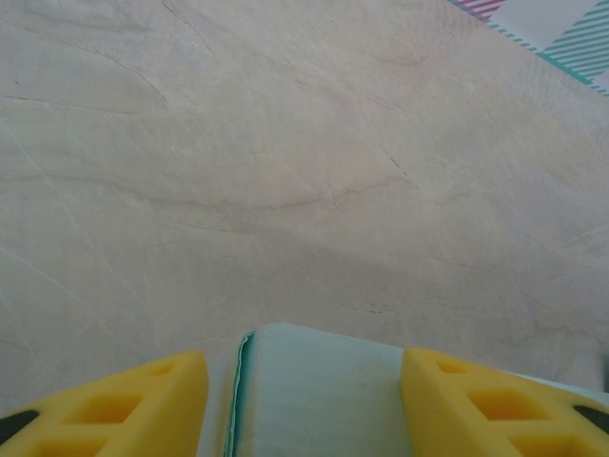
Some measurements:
Robot, how far are your fingertips from the box at (314, 382)? Tell me briefly.
Answer:
Looks like 0.4 cm.
